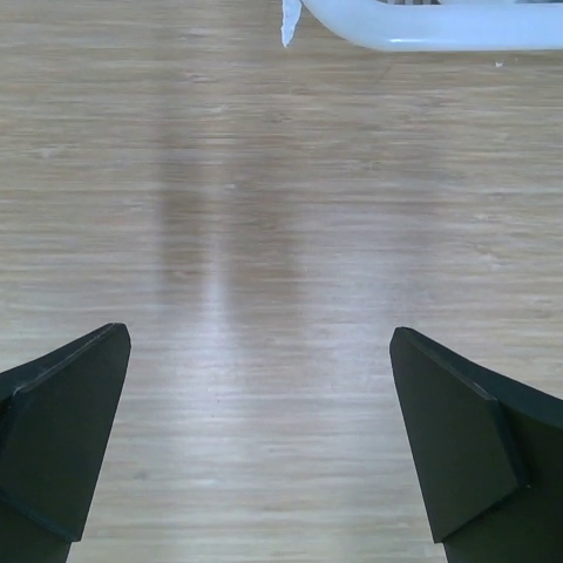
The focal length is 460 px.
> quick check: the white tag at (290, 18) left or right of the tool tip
right
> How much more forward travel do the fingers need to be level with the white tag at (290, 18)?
18.2cm
